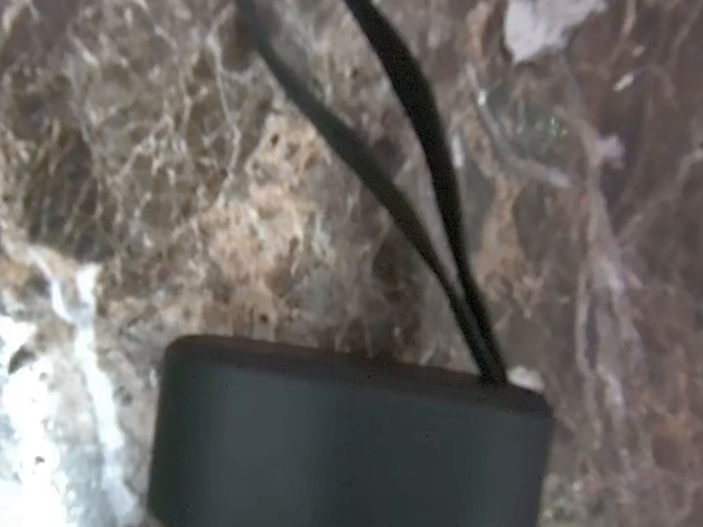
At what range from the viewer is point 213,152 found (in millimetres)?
90

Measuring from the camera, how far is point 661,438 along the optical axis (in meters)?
0.107

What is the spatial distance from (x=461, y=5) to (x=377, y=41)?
15 mm

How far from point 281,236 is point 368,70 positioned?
29 millimetres

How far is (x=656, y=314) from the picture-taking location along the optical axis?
10.7 centimetres

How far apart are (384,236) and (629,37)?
0.169 feet

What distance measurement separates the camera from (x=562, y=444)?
0.339 feet

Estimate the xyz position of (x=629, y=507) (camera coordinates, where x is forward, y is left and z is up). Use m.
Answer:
(0.106, -0.051, -0.043)

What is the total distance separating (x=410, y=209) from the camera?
96mm

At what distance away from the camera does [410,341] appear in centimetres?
9.7

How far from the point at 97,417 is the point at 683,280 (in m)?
0.106

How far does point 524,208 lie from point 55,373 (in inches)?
3.31

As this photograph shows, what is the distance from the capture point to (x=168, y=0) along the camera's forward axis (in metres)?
0.088

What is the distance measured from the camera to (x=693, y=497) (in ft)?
0.358

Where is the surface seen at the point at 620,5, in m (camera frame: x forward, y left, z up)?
(0.104, -0.044, 0.039)

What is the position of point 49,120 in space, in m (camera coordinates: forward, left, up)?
(0.084, 0.048, 0.021)

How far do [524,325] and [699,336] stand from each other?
3.3 cm

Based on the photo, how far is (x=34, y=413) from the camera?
3.29 inches
